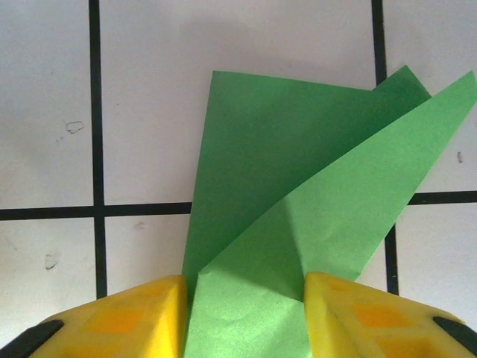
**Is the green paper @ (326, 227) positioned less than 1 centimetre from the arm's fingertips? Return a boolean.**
false

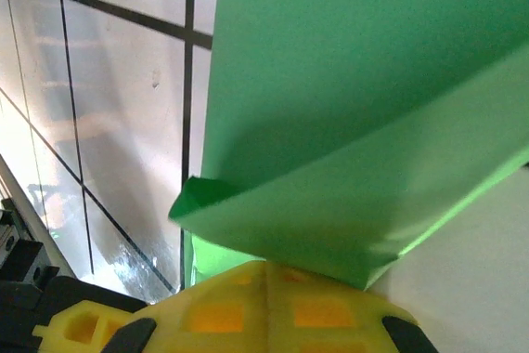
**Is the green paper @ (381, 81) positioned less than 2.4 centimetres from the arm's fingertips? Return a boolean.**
false

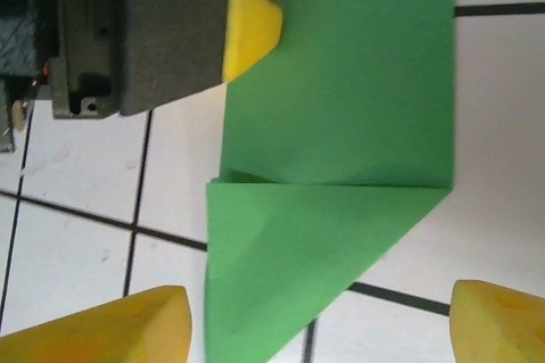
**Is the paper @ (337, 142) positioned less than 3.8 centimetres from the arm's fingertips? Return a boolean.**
false

